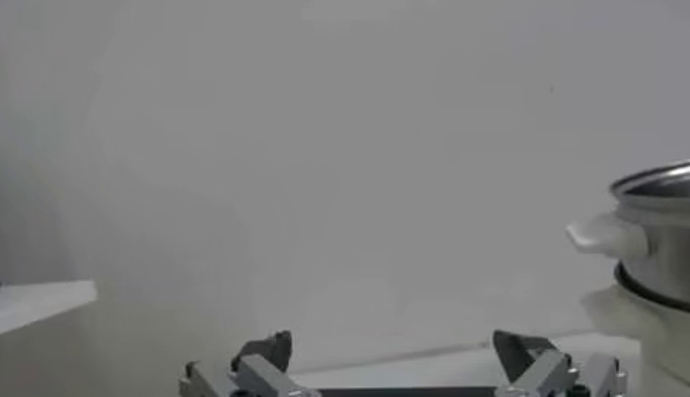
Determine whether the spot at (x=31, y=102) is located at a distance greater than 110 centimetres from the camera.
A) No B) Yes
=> A
